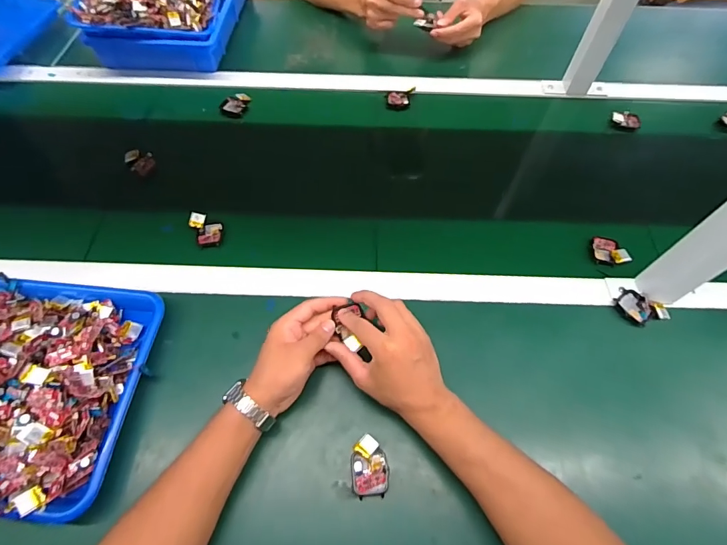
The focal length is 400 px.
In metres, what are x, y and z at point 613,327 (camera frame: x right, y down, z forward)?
(0.316, 0.070, 0.507)

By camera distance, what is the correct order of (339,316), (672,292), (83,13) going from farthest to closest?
(83,13)
(672,292)
(339,316)

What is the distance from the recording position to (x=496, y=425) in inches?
18.06

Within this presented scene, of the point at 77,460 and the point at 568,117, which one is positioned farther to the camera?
the point at 568,117

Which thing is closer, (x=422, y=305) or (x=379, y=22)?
(x=422, y=305)

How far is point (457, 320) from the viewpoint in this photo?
513mm

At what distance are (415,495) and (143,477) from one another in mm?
288

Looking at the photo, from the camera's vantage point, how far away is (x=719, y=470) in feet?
1.413

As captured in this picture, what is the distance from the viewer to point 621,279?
54.7 cm

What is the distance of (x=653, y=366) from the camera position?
19.01 inches

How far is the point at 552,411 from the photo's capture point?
1.518 ft

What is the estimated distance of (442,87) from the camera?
29.05 inches

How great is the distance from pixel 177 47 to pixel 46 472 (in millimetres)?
681

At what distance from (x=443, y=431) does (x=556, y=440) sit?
15.0 cm

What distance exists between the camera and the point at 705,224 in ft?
1.431

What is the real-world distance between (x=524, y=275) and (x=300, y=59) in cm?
57.5

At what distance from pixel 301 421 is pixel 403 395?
0.128 metres

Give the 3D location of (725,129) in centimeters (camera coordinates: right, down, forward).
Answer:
(63.2, -25.0, 70.2)

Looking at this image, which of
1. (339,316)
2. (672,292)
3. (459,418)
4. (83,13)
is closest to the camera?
(459,418)

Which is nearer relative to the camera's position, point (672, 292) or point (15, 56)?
point (672, 292)

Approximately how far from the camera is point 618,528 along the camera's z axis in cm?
41.3

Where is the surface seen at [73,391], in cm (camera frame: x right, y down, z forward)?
(-31.3, 12.8, 43.4)

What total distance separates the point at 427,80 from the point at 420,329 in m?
0.523
